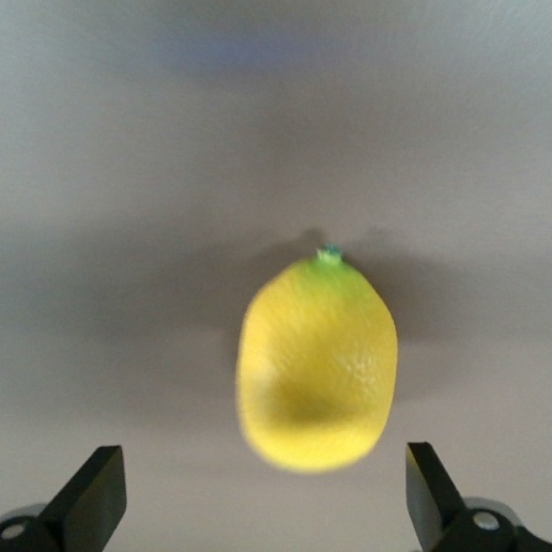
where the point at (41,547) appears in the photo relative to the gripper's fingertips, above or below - Below.
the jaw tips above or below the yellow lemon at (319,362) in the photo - Below.
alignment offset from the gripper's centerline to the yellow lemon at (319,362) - Right 1.8 cm, up 3.2 cm.
